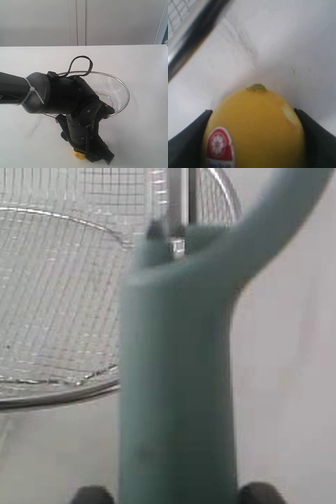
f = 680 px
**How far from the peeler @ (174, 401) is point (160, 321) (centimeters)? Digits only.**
1.2

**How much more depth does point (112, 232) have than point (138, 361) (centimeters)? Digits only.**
34.2

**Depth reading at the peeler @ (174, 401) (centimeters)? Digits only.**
10.1

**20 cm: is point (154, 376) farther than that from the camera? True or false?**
False

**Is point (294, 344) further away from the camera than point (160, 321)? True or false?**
True

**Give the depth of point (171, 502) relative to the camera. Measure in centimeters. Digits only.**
10.0

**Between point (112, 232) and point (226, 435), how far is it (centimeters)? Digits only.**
35.4

